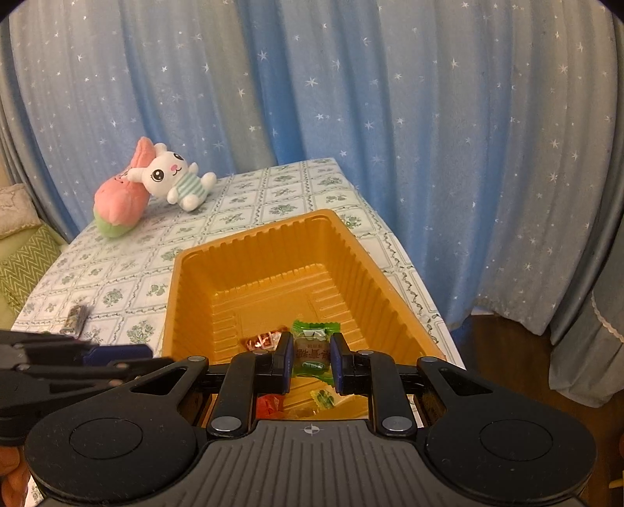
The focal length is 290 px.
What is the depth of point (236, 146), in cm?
74.1
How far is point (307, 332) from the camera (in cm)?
14.0
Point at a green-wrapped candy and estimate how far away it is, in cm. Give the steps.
Location: (312, 346)
Opposite edges: (308, 377), (316, 322)
Size in pixels = √((316 - 308)² + (377 - 322)²) = 56 px
Actual size ≈ 2.7 cm
Depth = focal length × actual size / size in pixels = 290 × 2.7 / 56 = 14.0 cm
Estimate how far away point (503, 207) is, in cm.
81.0
